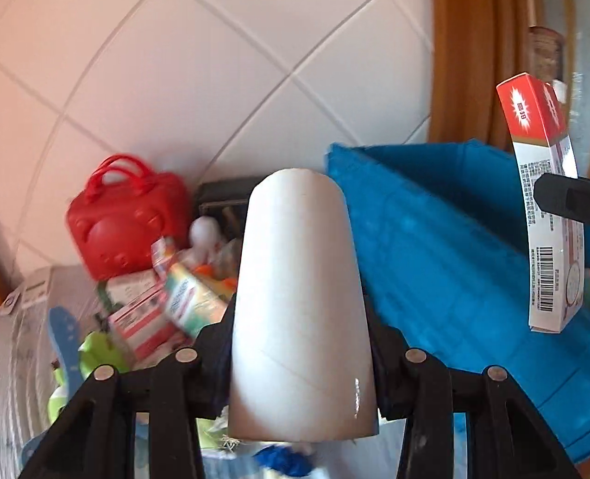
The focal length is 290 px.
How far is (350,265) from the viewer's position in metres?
0.095

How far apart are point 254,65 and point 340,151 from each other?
1.137 ft

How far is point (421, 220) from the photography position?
282 millimetres

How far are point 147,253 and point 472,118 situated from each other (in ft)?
3.160

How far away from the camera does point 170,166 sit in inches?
25.31

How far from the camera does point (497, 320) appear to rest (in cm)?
19.1

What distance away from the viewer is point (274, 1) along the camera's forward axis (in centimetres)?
50.5

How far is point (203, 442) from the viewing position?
28.1 cm

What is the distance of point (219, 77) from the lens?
22.56 inches

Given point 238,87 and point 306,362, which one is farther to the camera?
point 238,87

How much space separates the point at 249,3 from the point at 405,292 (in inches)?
26.96

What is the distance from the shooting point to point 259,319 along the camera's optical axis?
0.078 meters

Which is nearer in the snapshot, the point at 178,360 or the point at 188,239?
the point at 178,360

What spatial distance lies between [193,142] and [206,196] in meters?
0.153

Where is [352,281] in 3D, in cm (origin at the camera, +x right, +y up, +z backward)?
(1.9, -1.4, -9.1)

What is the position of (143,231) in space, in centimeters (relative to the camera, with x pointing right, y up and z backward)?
(-30.1, 1.4, -51.1)

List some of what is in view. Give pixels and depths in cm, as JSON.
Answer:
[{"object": "white paper roll", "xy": [299, 286], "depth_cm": 8.2}, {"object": "red bear-shaped bag", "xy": [128, 217], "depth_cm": 49.2}, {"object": "blue bin", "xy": [438, 249], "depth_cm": 26.0}]

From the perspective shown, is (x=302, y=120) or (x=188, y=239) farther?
(x=302, y=120)
